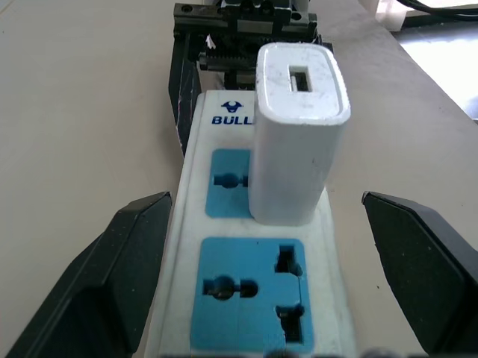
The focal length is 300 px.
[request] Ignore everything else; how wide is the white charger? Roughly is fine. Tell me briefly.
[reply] Best guess: 2 centimetres.
